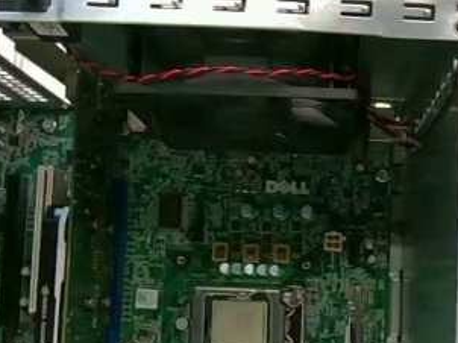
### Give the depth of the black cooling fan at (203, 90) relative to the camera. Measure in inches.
8.7 inches.

